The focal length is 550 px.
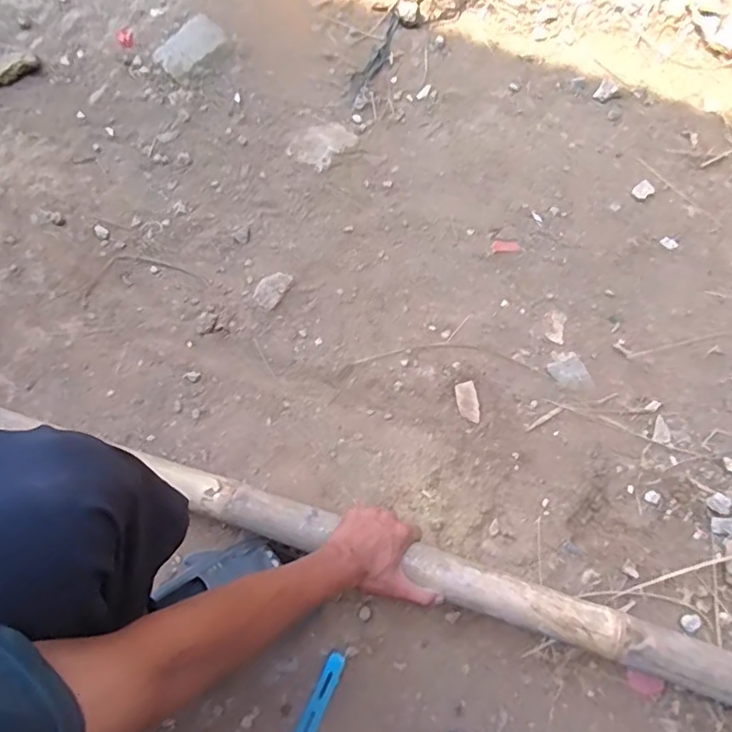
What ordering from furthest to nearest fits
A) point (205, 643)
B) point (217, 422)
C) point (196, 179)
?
point (196, 179) → point (217, 422) → point (205, 643)

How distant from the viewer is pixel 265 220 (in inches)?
37.05

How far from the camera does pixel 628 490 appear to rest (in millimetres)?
785

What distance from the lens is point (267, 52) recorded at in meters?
1.05

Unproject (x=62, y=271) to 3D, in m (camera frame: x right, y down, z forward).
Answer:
(-0.503, -0.157, 0.918)

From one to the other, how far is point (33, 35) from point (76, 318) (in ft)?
1.94

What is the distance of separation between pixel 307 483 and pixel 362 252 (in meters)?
0.39

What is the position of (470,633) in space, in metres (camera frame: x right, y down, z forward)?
(0.140, 0.360, 0.742)

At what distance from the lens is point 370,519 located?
2.205 feet

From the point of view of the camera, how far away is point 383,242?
3.019ft

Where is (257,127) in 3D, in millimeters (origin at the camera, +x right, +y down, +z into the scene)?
(-197, -432, 1003)

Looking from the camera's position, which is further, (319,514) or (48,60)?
(48,60)

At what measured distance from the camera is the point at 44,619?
318 millimetres

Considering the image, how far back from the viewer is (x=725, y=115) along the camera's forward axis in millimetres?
968

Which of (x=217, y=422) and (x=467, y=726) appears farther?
(x=217, y=422)

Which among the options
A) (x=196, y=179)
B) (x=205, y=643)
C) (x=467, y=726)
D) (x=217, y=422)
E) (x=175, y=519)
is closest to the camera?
(x=205, y=643)

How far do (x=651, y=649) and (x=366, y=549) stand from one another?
1.112 ft

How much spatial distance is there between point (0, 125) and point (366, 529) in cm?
98.0

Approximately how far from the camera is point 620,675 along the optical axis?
0.71 metres

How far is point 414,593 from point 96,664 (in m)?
0.39

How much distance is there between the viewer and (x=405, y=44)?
1.04 meters

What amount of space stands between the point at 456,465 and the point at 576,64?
781mm
